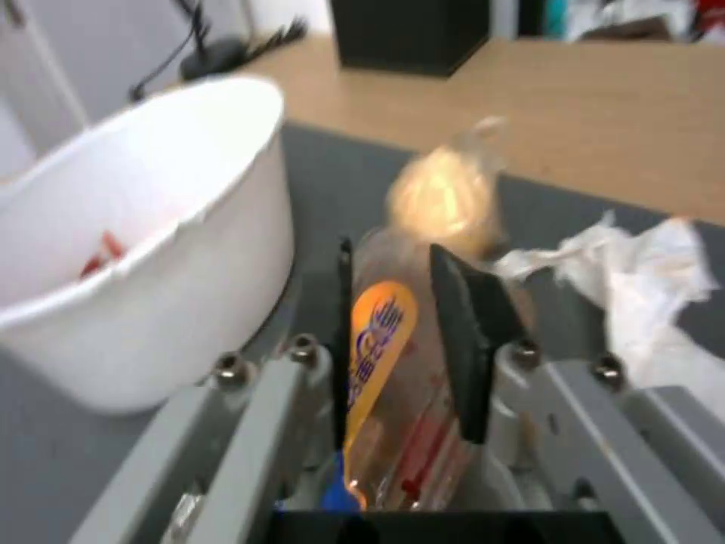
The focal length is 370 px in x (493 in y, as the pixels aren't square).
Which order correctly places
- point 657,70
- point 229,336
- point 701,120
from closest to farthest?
point 229,336 < point 701,120 < point 657,70

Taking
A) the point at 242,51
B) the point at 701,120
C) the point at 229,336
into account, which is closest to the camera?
the point at 229,336

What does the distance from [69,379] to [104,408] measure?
0.036m

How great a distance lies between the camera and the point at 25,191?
0.973ft

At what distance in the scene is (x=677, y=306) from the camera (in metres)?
0.184

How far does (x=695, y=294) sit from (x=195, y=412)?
9.79 inches

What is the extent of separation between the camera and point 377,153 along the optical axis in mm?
411

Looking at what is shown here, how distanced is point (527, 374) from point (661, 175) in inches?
11.31

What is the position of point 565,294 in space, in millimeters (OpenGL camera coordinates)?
(125, -11, -228)

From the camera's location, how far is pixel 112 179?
13.35 inches

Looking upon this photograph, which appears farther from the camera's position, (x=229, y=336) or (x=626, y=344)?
(x=229, y=336)

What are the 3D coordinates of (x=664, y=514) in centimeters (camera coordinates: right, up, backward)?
(4.0, -2.4, -4.8)

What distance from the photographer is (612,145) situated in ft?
1.038

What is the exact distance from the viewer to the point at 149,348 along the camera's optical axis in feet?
0.668

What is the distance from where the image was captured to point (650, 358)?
0.171 meters

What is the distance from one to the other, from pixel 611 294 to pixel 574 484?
0.513 feet

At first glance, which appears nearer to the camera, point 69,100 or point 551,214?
point 551,214

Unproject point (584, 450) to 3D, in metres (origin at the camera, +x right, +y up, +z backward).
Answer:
(0.037, -0.022, -0.060)

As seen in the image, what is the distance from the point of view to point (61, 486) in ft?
0.765

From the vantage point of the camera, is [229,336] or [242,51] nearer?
[229,336]

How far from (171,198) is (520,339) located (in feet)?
1.194

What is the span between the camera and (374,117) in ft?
1.563

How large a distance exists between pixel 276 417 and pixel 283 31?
0.883 m
